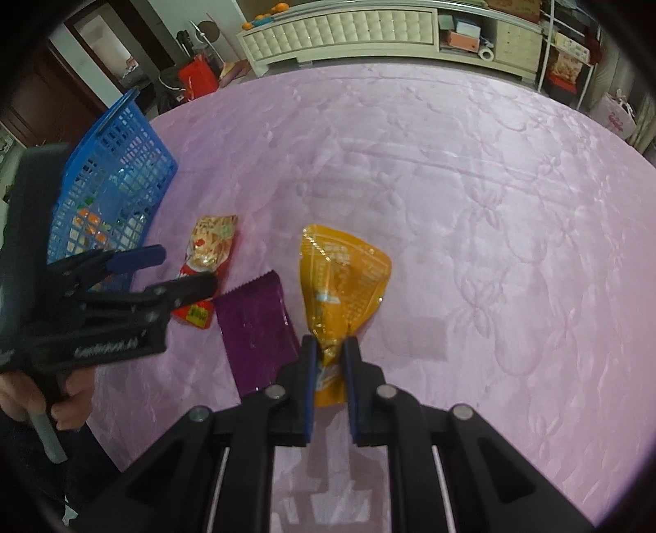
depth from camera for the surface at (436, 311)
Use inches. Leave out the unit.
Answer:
5.2
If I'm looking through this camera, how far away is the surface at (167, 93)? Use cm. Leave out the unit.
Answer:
110.0
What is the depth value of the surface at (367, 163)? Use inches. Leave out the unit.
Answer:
7.1
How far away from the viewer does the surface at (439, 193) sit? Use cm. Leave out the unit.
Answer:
15.7
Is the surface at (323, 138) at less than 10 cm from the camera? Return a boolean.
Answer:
False
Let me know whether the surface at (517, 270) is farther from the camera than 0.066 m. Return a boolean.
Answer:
True
